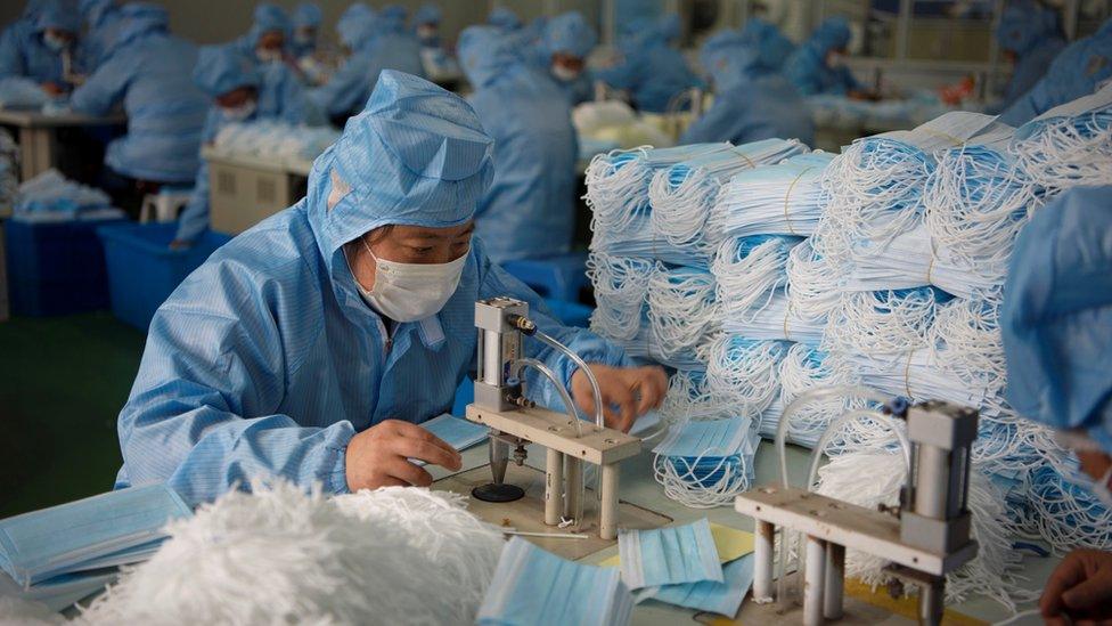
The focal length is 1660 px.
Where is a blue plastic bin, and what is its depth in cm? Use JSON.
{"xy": [148, 267], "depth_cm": 474.8}
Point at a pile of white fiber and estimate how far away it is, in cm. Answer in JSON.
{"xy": [312, 561], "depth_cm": 162.3}
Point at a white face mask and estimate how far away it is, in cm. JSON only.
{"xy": [411, 287], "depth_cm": 220.6}
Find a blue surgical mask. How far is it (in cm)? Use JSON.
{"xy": [709, 591], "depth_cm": 191.9}
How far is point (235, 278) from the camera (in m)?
2.184
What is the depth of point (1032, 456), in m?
2.120
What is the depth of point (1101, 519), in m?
2.057
